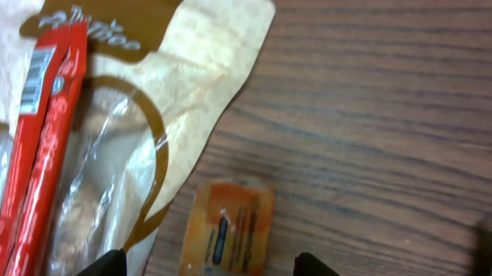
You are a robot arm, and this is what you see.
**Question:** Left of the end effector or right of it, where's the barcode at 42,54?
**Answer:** left

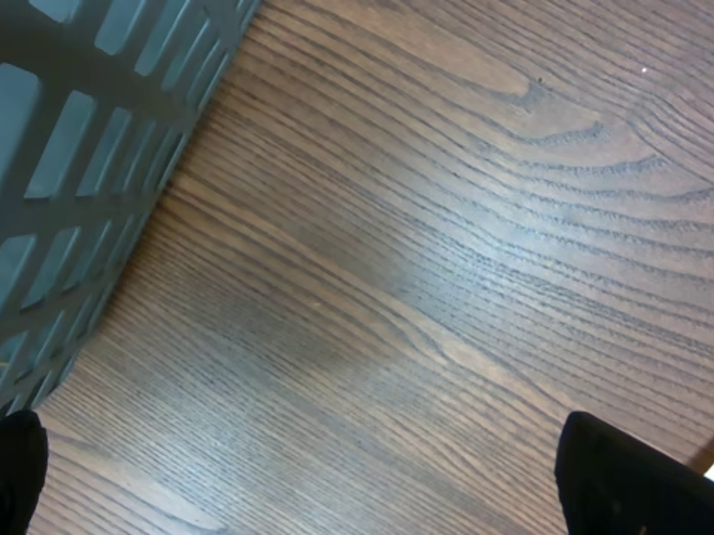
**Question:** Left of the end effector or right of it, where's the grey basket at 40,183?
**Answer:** left

